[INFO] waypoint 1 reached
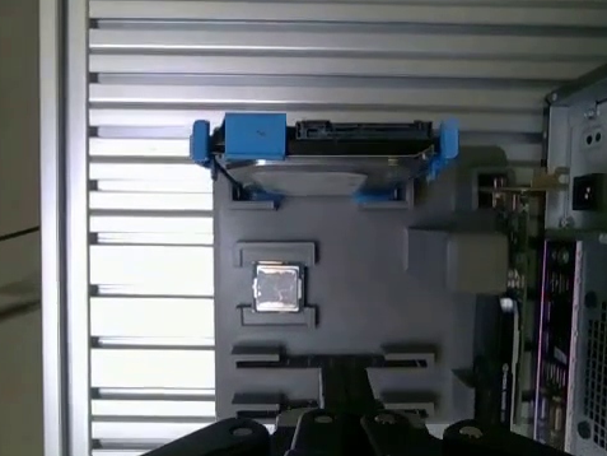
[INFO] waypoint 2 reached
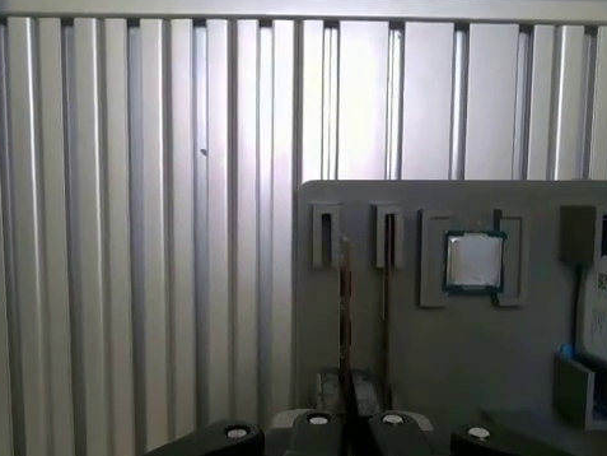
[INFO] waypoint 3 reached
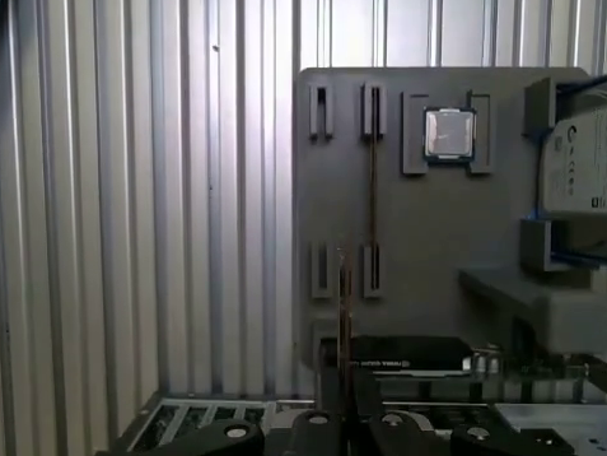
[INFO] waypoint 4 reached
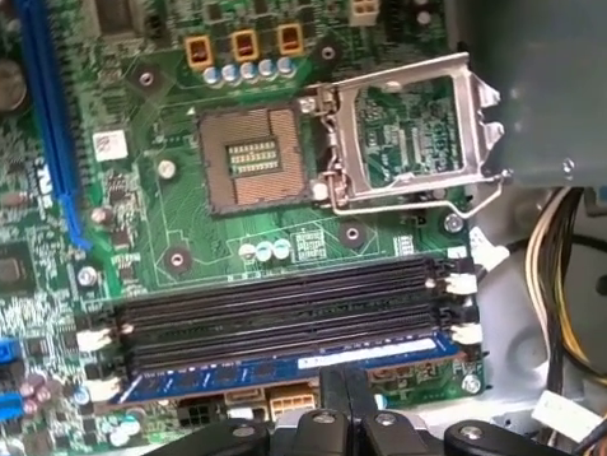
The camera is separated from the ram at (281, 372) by 190 mm.
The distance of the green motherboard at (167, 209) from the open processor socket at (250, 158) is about 41 mm.
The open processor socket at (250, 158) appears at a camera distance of 210 mm.
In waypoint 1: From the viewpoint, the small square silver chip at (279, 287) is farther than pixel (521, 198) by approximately 63 mm.
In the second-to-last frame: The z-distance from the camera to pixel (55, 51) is 357 mm.
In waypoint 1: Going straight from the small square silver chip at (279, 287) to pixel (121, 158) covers 152 mm.
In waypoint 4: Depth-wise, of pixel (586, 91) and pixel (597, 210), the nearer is pixel (586, 91).
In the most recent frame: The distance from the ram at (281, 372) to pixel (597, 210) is 158 mm.
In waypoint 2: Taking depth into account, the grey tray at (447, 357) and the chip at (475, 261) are 63 mm apart.
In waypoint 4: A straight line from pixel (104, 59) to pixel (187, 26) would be 36 mm long.
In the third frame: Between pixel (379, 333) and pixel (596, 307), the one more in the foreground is pixel (596, 307).
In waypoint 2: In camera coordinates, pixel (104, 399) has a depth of 317 mm.
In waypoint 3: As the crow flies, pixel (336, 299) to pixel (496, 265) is 119 mm.
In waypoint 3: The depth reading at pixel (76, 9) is 355 mm.
